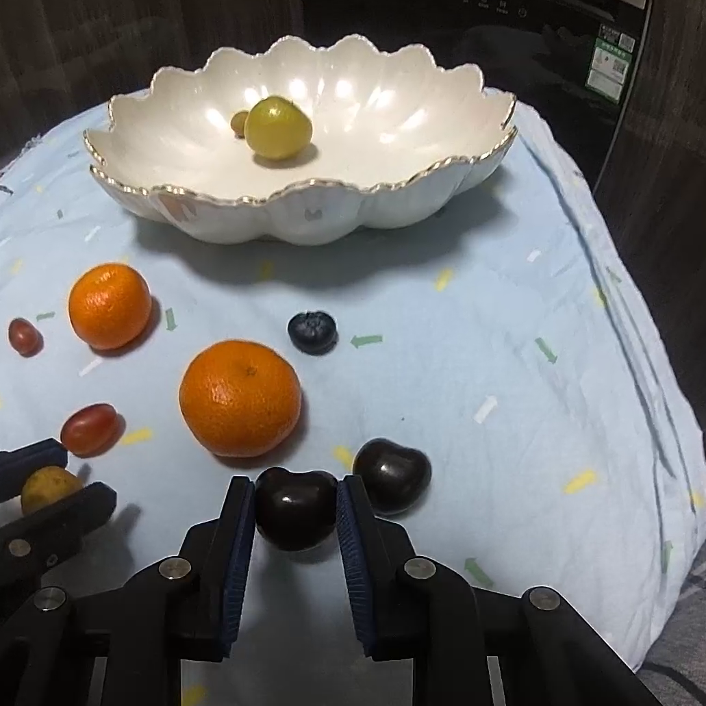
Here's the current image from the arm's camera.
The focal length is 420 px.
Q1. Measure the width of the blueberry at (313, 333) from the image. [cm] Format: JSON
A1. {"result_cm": 2.1}

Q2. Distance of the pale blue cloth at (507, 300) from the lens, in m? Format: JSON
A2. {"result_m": 0.198}

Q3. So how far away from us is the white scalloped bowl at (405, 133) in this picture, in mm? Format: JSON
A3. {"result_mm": 283}

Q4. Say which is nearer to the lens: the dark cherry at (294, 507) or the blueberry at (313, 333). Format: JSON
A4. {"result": "dark cherry"}

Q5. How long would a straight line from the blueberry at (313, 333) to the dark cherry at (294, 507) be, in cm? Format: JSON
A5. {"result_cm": 8.7}

